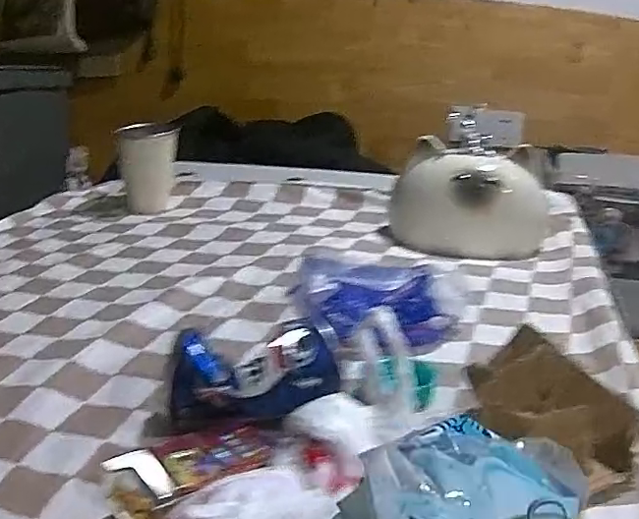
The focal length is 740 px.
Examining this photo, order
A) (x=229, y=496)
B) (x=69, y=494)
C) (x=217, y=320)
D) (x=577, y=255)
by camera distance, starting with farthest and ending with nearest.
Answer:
(x=577, y=255) → (x=217, y=320) → (x=69, y=494) → (x=229, y=496)

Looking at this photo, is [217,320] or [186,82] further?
[186,82]

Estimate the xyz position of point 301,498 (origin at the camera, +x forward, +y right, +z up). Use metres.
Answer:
(0.288, -0.009, -0.096)

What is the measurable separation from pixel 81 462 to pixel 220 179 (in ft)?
2.272

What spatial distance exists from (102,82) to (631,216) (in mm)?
1387

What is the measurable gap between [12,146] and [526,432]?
1.634 meters

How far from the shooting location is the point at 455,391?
18.89 inches

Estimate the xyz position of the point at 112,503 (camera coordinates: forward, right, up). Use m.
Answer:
(0.354, -0.110, -0.120)

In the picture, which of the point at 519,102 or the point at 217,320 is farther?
the point at 519,102

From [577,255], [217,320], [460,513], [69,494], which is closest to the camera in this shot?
[460,513]

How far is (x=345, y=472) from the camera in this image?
0.321 metres

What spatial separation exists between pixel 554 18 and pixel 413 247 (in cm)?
111.1

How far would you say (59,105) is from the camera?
185.8cm

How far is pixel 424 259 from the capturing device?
0.758 metres

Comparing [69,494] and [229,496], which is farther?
[69,494]

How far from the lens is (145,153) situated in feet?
2.961

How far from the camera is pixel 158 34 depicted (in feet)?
6.070

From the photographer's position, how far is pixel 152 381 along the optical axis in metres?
0.489

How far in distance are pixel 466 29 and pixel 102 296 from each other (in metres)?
1.310

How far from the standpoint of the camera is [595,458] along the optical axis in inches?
14.90

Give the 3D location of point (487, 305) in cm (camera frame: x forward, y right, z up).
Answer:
(63.4, 14.7, -4.0)

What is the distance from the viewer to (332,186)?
0.975 meters

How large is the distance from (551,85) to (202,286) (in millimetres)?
1280
